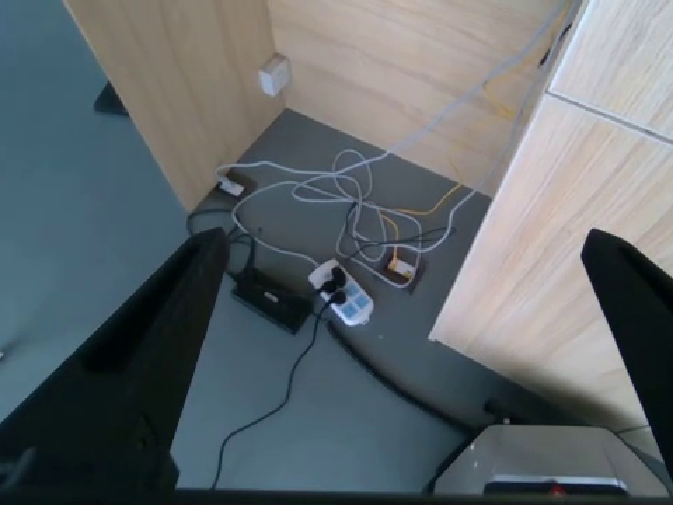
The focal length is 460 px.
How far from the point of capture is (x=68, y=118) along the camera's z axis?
133.9cm

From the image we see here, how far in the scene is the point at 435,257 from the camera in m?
1.10

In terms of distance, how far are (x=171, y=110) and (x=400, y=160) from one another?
0.56 metres

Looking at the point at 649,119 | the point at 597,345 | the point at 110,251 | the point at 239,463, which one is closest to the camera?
the point at 649,119

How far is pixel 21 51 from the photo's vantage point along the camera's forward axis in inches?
57.64

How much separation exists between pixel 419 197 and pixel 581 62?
0.81m

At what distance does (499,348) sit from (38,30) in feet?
5.32

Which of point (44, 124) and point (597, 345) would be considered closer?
point (597, 345)

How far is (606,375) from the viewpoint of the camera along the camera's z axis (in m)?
0.73

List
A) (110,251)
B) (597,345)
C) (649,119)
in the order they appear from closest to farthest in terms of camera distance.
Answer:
(649,119) < (597,345) < (110,251)

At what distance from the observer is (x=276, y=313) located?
1.03 m

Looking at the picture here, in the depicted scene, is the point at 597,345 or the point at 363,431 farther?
the point at 363,431

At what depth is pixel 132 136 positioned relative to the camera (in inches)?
51.64

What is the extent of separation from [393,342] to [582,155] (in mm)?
660

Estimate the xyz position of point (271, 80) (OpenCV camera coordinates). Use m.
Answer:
(-0.157, -0.425, 1.176)

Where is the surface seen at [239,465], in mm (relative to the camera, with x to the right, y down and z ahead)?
(-186, 413, 918)

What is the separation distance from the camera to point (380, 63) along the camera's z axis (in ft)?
3.38

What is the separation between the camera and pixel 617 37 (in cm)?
34.1

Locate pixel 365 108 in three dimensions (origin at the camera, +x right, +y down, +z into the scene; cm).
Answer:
(7.5, -35.7, 116.1)

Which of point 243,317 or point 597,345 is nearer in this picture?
point 597,345

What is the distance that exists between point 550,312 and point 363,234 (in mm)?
542

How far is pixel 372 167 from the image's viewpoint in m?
1.22

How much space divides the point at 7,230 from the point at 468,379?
112.5cm
